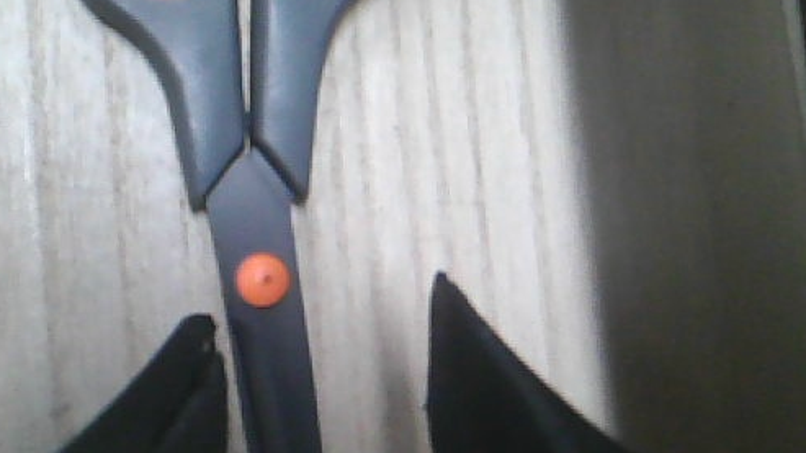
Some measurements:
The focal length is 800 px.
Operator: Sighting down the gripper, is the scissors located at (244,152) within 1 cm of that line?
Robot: No
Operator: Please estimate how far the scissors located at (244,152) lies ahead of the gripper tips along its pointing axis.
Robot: Roughly 1.8 in ahead of the tips.
